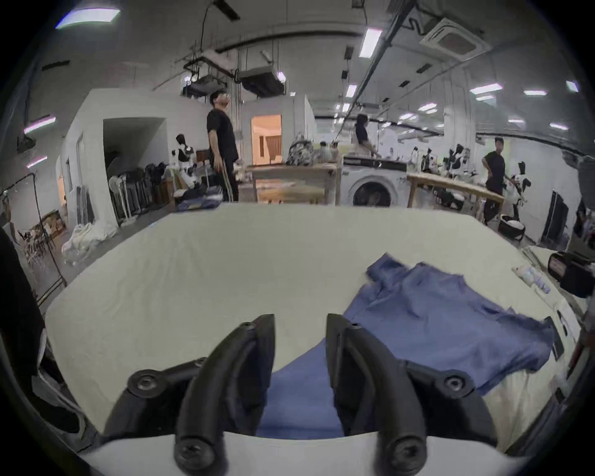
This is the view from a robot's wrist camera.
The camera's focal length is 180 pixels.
<question>Checking: how far is the spot at (x=334, y=103) from my camera right now? Reply in plain English.</question>
<answer>The camera sees the spot at (x=334, y=103) at a depth of 6.48 meters.</answer>
<question>How far back from the lens is the spot at (x=404, y=337)? Reply in plain English.</question>
<answer>Along the camera's viewing axis, the spot at (x=404, y=337) is 0.26 meters out.</answer>
<question>The spot at (x=405, y=240) — depth? Reply in plain English.</question>
<answer>The spot at (x=405, y=240) has a depth from the camera of 0.59 meters.</answer>
<question>Depth reading at the spot at (x=251, y=95)? Reply in plain English.</question>
<answer>Measured from the camera, the spot at (x=251, y=95) is 5.03 meters away.</answer>
<question>The spot at (x=200, y=107) is it farther from camera than the spot at (x=188, y=295)?</question>
<answer>Yep</answer>
<question>Distance of the spot at (x=241, y=148) from the lens? Reply in plain English.</question>
<answer>In camera coordinates, the spot at (x=241, y=148) has a depth of 5.76 meters.</answer>
<question>I'm wondering how far the spot at (x=200, y=107) is from the spot at (x=334, y=103). Reply in plain English.</question>
<answer>The spot at (x=334, y=103) and the spot at (x=200, y=107) sit about 5.71 meters from each other.</answer>
